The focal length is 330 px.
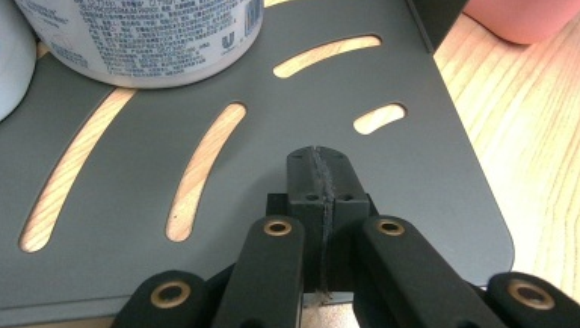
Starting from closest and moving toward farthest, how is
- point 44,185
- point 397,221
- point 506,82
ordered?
point 397,221 < point 44,185 < point 506,82

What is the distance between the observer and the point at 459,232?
113mm

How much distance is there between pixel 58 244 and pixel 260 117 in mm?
77

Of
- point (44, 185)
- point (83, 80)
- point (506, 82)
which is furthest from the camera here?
point (506, 82)

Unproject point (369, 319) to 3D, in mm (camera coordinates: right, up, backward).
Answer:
(16, -32, -68)

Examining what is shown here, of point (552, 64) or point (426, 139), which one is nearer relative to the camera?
point (426, 139)

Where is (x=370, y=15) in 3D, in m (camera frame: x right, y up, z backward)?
(0.040, 0.073, -0.163)

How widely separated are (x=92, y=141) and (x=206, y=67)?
0.156 feet

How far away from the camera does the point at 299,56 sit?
0.472 ft

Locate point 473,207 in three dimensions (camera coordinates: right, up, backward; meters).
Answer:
(0.066, -0.016, -0.119)

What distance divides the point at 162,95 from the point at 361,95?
80 millimetres

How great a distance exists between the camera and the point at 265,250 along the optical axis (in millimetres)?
64

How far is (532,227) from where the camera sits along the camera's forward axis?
4.69 inches

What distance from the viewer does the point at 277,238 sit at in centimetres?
6.8

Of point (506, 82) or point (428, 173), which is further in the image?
point (506, 82)

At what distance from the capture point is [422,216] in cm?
11.4

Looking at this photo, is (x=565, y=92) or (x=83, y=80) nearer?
(x=83, y=80)

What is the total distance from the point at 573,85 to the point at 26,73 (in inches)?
9.26

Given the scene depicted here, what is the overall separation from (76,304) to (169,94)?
76 mm

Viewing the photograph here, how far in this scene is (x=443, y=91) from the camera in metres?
0.144

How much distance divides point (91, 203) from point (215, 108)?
0.053 metres

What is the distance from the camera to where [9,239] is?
9.3 cm

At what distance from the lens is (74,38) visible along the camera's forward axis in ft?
0.335
